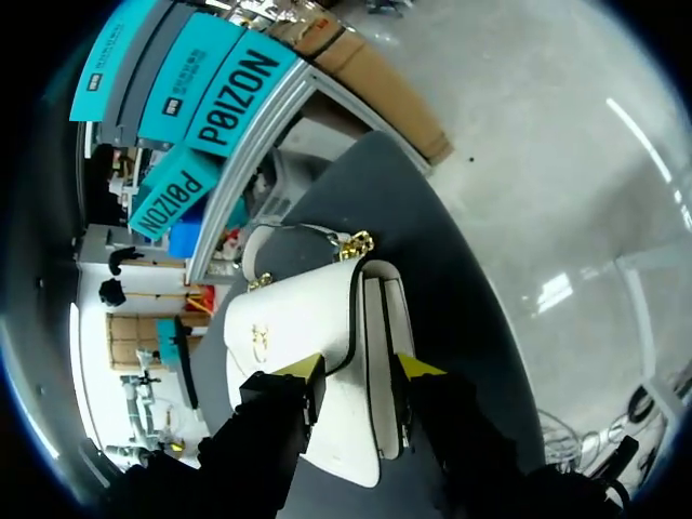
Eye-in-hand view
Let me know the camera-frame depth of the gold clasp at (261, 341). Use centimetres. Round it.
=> About 16 centimetres.
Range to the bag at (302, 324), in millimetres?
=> About 129 millimetres.
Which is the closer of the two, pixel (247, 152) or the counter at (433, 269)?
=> The counter at (433, 269).
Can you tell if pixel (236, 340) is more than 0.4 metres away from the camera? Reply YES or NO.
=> NO.
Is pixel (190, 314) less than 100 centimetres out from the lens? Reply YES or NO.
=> NO.
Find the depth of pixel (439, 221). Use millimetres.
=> About 138 millimetres.
